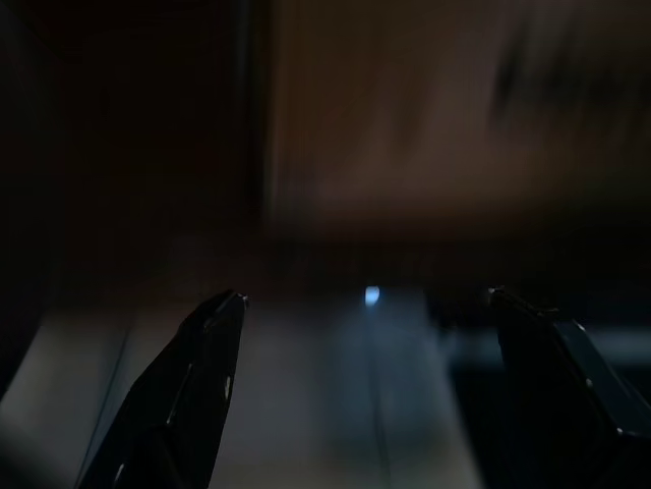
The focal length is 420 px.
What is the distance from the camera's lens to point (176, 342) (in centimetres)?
8.2

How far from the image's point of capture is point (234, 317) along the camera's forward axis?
0.347 feet

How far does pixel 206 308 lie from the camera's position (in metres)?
0.10

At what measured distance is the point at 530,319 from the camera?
89 millimetres

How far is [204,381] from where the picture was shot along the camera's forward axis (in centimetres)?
8.1

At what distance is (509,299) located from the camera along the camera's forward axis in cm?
9.9

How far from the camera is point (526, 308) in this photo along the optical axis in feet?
0.31

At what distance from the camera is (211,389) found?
84mm
